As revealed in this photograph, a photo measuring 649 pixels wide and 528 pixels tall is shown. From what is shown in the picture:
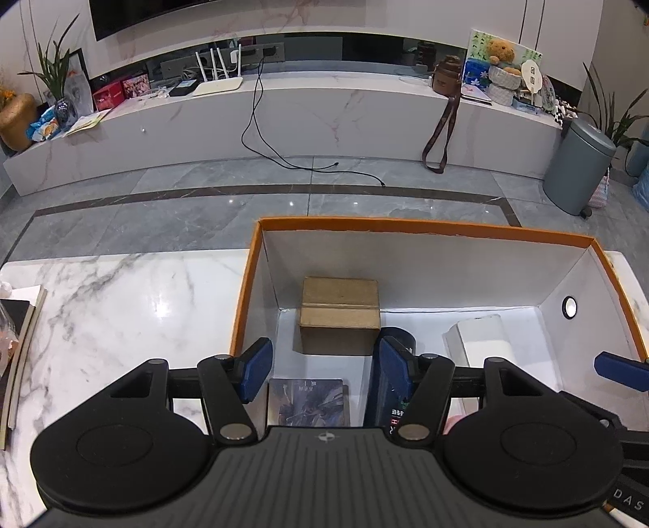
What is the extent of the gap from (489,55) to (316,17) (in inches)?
28.75

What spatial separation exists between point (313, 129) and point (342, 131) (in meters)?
0.112

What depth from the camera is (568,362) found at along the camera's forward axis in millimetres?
217

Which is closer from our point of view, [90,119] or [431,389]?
[431,389]

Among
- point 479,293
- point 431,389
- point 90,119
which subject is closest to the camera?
point 431,389

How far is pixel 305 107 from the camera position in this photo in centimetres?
99.1

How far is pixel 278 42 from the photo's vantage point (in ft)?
3.187

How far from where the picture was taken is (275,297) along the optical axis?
25.7 cm

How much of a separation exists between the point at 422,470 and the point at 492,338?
0.718 ft

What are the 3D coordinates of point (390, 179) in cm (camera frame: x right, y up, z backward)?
(24.4, 34.3, -108.0)

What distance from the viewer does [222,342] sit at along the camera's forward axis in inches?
10.25

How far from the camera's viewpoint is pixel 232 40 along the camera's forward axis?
0.950m

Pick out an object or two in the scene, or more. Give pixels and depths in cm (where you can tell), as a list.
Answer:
- marble table (114,309): 27.8 cm
- orange-rimmed white box (406,226): 19.3 cm
- dark blue bottle (385,390)
- tan cardboard box (340,315): 21.1 cm
- dark picture box (309,402): 20.4 cm
- grey bin (578,167)

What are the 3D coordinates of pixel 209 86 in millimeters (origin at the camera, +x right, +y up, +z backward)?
(-455, 729, -970)

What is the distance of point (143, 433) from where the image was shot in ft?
0.171

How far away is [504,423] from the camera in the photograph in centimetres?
5.6

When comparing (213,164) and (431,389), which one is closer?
(431,389)

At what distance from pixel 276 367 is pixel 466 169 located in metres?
1.227
